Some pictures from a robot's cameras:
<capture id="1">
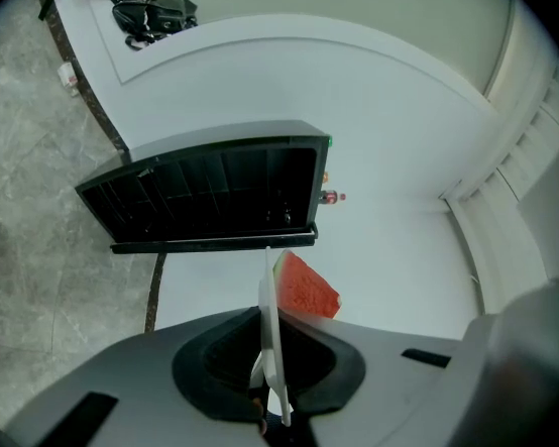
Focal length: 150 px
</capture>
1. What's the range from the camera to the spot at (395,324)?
about 692 mm
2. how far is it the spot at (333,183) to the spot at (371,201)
about 406 mm
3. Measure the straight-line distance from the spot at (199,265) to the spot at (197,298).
about 219 mm
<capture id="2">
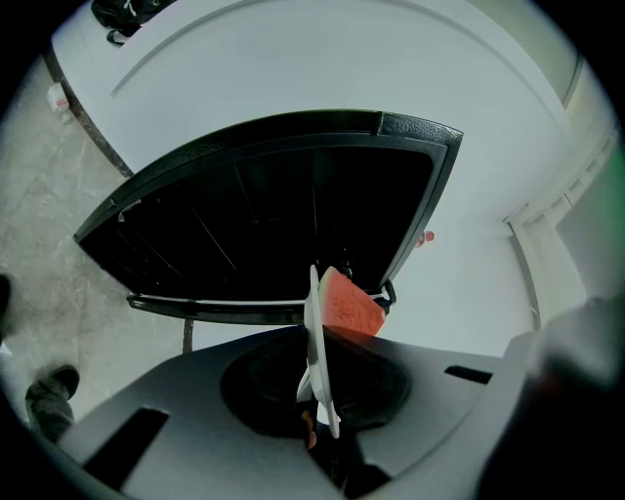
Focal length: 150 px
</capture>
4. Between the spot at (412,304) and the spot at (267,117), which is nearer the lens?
the spot at (267,117)
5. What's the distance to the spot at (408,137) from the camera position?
about 112 mm
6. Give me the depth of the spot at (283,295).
about 373 mm
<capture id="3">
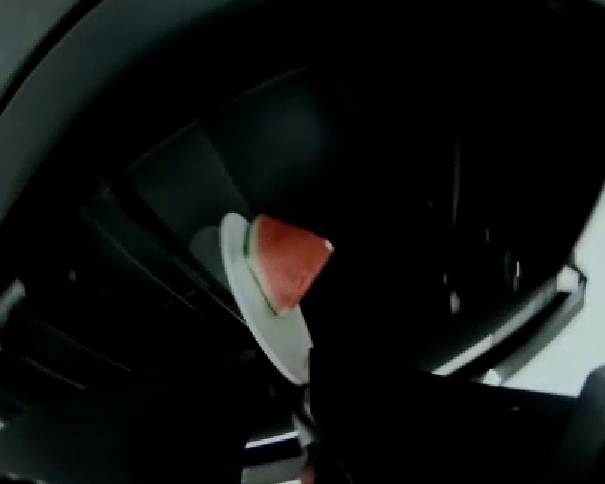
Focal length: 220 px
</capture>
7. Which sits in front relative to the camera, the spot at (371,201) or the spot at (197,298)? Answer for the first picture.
the spot at (197,298)
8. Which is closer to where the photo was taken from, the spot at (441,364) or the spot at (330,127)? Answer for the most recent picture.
the spot at (441,364)
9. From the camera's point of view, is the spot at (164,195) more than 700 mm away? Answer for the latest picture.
no
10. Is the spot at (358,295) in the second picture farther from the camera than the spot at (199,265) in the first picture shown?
no
